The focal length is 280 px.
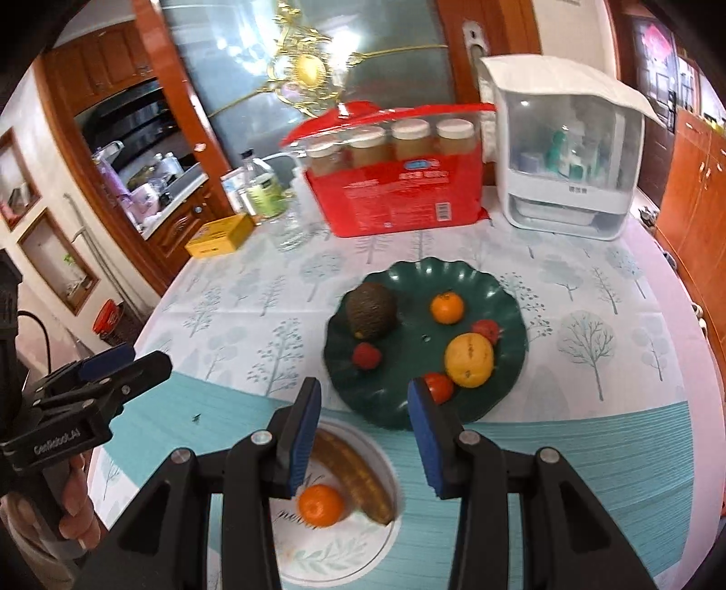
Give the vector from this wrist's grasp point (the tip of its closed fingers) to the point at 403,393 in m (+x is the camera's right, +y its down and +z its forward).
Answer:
(0.042, 0.053, 0.163)

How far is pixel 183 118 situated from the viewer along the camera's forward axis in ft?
1.595

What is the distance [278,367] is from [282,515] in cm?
19.7

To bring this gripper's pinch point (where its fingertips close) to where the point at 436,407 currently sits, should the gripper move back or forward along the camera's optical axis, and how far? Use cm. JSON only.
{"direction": "back", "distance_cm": 3.3}

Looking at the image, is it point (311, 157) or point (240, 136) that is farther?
point (240, 136)

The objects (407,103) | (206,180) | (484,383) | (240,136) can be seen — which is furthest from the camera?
(206,180)

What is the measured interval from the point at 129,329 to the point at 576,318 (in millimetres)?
1727

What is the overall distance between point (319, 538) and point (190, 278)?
634 mm

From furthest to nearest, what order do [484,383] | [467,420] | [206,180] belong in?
[206,180] → [484,383] → [467,420]

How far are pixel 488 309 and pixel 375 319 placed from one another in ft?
0.468

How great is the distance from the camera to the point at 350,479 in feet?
0.732

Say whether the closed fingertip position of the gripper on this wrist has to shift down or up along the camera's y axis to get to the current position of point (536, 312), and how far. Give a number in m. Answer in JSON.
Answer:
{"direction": "up", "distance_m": 0.036}

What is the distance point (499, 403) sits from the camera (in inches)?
10.26

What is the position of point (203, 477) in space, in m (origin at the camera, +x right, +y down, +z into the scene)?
(-0.048, 0.049, 0.061)

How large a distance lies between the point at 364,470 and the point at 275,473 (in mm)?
192

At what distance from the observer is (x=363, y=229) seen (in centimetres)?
48.9

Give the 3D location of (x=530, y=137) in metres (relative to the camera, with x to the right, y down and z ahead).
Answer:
(0.253, -0.266, 0.303)

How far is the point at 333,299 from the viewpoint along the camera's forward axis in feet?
1.372

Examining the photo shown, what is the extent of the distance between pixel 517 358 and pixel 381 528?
0.736 feet

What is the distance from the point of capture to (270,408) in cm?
32.6

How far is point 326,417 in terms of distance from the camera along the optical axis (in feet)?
0.992

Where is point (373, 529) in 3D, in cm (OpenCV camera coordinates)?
(0.9, 21.3, 21.0)

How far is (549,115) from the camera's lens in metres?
0.255

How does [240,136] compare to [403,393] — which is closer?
[403,393]

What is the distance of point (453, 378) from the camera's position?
26.6 cm

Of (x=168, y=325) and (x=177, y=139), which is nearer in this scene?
(x=168, y=325)

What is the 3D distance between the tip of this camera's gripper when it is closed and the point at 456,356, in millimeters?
157
